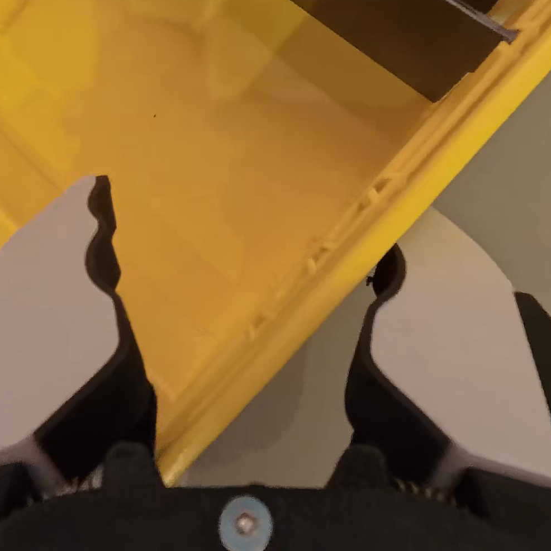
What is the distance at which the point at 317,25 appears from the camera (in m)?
0.174

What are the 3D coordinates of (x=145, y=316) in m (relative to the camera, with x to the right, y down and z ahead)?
(-0.053, 0.014, 0.179)

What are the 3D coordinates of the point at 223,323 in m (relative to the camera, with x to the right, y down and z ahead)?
(-0.023, 0.018, 0.188)

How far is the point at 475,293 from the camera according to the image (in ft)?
0.295

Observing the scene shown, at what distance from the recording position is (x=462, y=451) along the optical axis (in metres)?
0.066

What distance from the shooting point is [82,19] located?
18.6 cm

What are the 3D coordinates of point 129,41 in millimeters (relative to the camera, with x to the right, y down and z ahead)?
(-66, -106, 184)

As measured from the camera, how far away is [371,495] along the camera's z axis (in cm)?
5.7

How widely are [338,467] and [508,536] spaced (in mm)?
20

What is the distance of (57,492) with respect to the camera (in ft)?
0.219

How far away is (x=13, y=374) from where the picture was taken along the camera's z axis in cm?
6.9

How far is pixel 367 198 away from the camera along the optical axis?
0.116 m

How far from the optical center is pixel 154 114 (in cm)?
18.7
